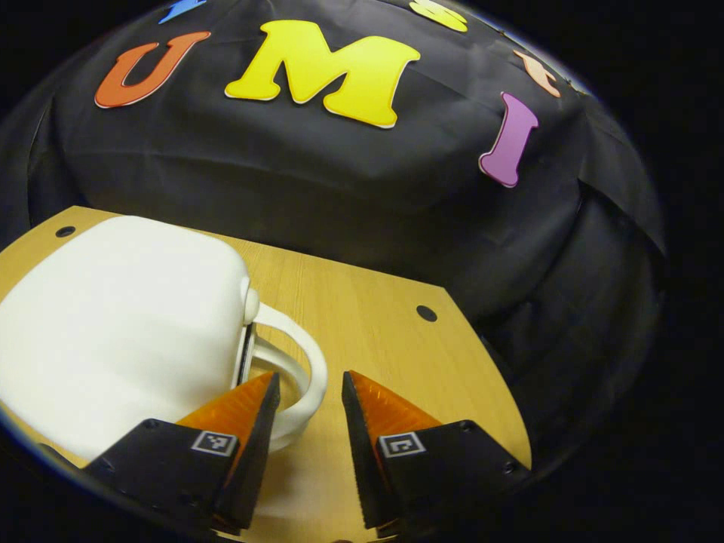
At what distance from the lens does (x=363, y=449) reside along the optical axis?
73 millimetres

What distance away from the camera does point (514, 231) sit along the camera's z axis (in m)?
0.619

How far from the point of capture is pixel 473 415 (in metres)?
0.306

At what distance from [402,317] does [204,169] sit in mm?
545

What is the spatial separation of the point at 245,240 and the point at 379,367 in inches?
16.78

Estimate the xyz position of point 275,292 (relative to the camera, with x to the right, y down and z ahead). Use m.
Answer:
(-0.152, 0.042, 0.412)

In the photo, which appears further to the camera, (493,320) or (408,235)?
(493,320)

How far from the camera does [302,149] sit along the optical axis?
1.341ft

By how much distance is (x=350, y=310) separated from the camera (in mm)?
447

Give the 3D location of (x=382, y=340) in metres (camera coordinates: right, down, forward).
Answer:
(0.038, 0.134, 0.406)

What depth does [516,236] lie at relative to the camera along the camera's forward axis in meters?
0.633

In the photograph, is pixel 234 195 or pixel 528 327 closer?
pixel 234 195

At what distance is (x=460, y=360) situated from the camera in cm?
42.9

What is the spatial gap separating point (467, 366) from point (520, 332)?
0.453 metres

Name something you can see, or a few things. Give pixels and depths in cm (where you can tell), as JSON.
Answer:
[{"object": "wooden table", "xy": [381, 332], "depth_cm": 42.4}, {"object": "white suitcase", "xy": [117, 324]}]

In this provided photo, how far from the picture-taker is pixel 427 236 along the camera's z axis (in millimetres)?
590

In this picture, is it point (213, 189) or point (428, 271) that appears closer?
point (213, 189)

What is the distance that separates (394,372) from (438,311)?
0.849ft
